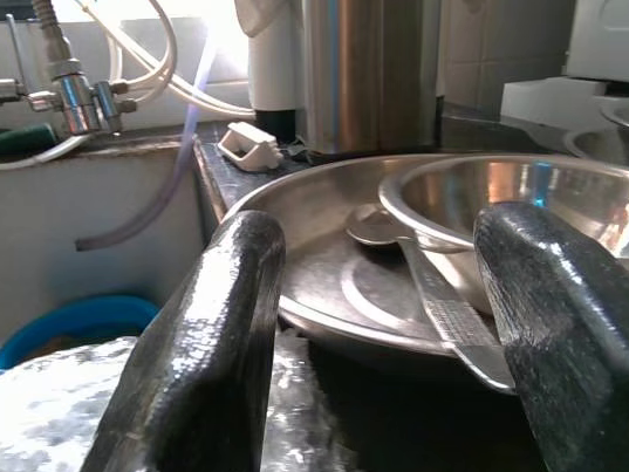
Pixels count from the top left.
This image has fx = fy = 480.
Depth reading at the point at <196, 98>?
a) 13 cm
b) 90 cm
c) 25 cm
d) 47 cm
d
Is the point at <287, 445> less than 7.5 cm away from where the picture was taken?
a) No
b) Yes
a
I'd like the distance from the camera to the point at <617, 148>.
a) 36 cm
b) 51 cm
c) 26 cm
c
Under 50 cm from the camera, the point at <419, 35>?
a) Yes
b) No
a
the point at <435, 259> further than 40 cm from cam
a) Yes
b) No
b
